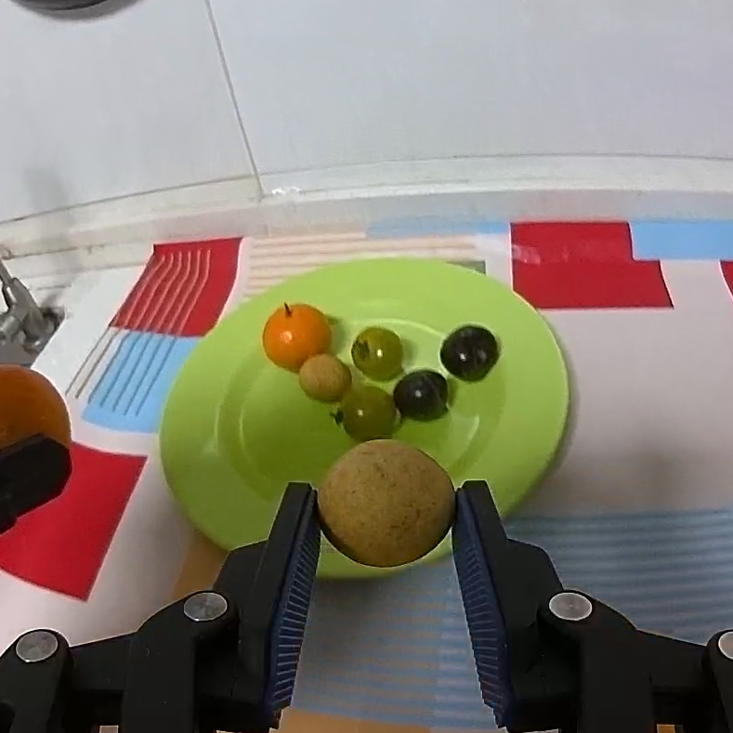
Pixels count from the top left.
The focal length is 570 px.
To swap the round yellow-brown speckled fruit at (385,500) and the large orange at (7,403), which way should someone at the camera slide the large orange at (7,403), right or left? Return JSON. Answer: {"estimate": "right"}
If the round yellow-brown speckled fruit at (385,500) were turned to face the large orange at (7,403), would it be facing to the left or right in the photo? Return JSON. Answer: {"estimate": "left"}
